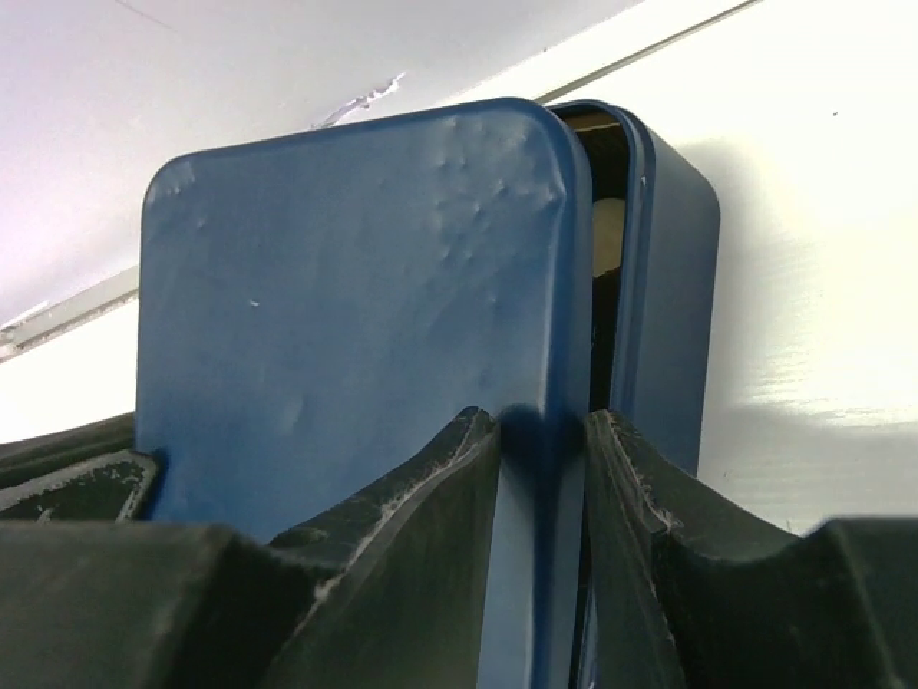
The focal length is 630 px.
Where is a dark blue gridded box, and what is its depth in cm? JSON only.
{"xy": [365, 297], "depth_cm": 17.4}
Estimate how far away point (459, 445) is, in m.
0.12
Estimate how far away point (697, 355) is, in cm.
19.8
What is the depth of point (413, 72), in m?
0.30
